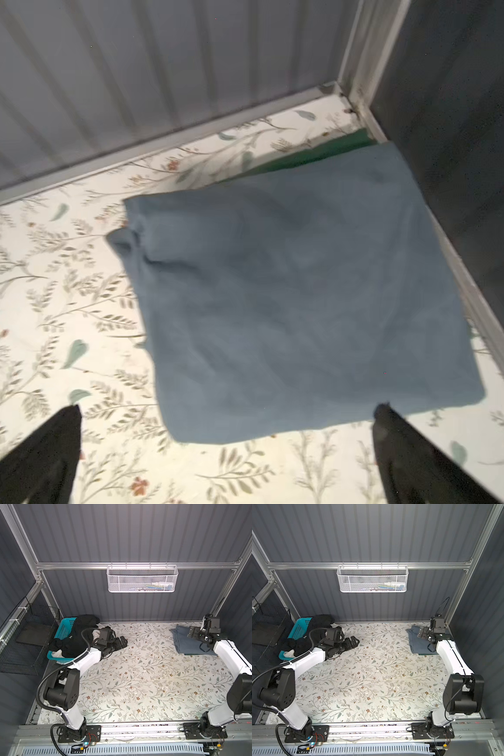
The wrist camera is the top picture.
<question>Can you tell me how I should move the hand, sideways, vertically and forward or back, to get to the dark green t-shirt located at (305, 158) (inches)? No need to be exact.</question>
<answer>Right 3 inches, up 1 inch, forward 10 inches.</answer>
